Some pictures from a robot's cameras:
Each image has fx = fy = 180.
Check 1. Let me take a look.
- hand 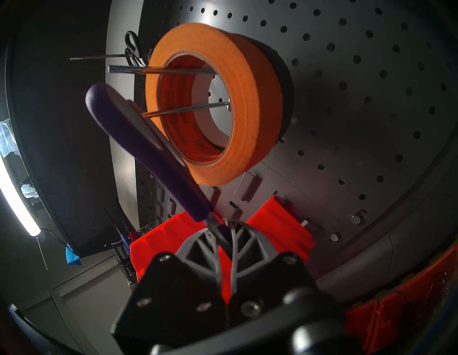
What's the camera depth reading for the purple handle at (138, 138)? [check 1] About 7.5 cm
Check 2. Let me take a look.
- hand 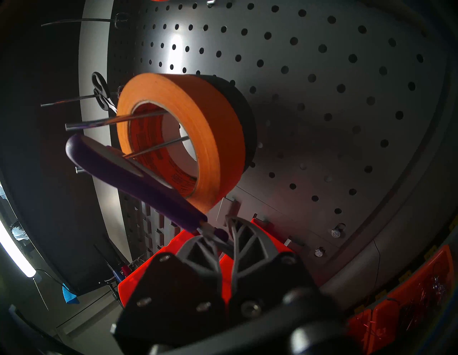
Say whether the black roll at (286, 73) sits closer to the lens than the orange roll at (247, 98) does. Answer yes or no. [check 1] No
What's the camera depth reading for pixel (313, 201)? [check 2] About 17.6 cm
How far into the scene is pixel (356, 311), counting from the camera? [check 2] About 17.6 cm
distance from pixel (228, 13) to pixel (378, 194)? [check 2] About 22.5 cm
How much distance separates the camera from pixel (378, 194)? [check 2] About 13.6 cm
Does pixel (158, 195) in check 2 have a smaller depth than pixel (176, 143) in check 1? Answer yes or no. Yes
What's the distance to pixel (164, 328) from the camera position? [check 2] About 4.5 cm
